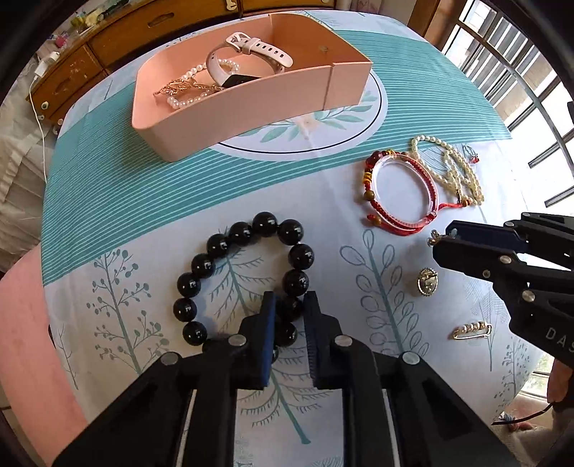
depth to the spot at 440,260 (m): 0.108
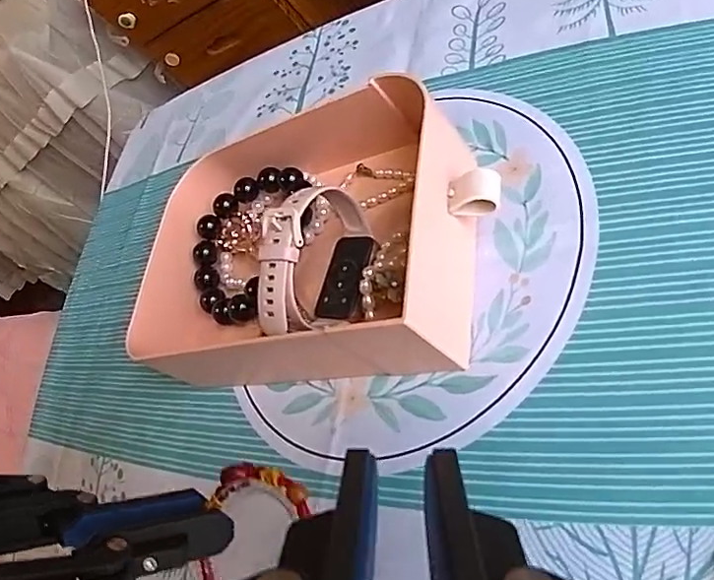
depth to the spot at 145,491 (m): 0.318
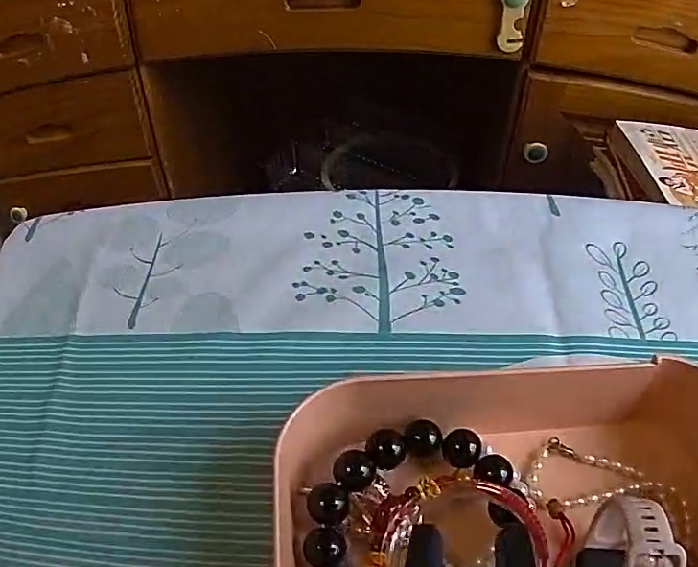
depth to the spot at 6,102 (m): 0.746
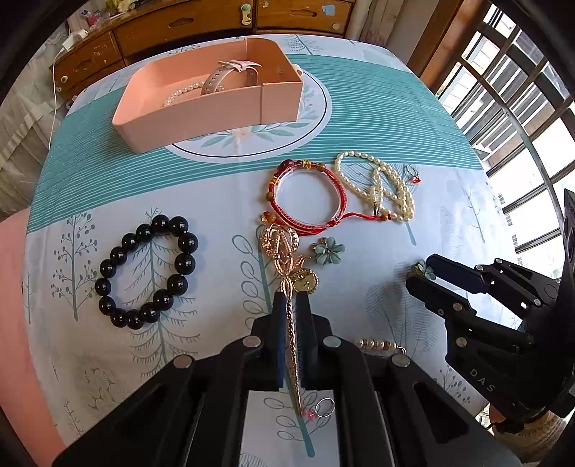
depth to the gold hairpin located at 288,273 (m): 0.152
